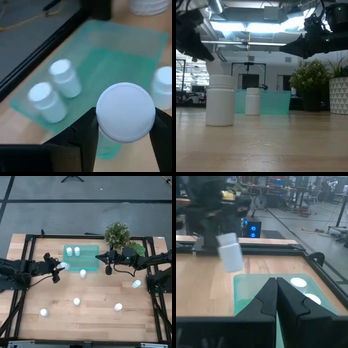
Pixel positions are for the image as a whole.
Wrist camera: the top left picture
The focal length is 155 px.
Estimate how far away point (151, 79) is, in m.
0.318
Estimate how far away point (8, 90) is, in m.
0.342
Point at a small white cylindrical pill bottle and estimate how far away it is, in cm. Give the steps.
Pixel: (125, 113)
Opposite edges: (123, 82), (128, 142)
Span in pixels = √((128 - 123)² + (142 - 82)²) = 60 px
Real span ≈ 3.6 cm
Depth = focal length × real span / span in pixels = 155 × 3.6 / 60 = 9.3 cm
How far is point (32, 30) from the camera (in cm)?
228.4
